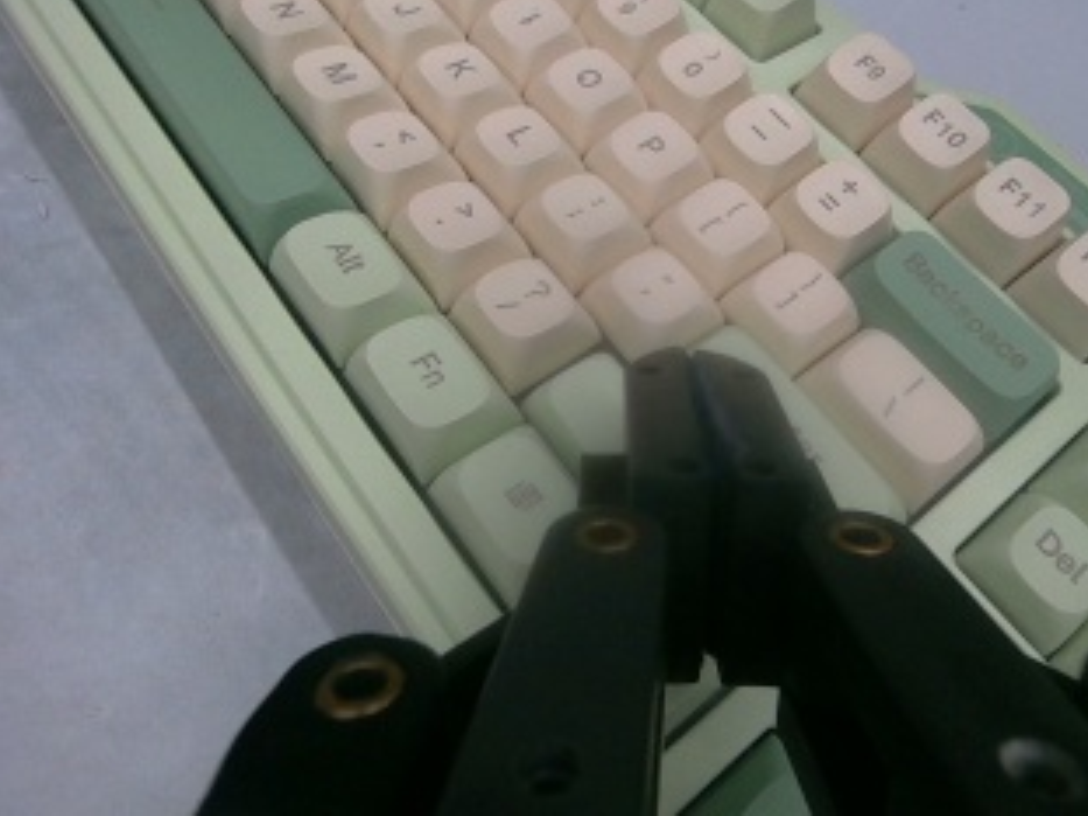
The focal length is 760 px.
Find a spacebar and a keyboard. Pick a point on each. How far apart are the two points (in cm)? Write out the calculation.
Spacebar: at (267, 176), depth ≈ 12.1 cm
Keyboard: at (484, 183), depth ≈ 13.1 cm
Gap across the image ≈ 3.3 cm
Depth gap = 13.1 - 12.1 = 1.0 cm
Distance = sqrt(gap across the image^2 + depth gap^2) = sqrt(3.3^2 + 1.0^2) = 3.4 cm
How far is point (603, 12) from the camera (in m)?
0.147
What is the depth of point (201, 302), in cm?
11.9
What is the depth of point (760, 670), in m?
0.079
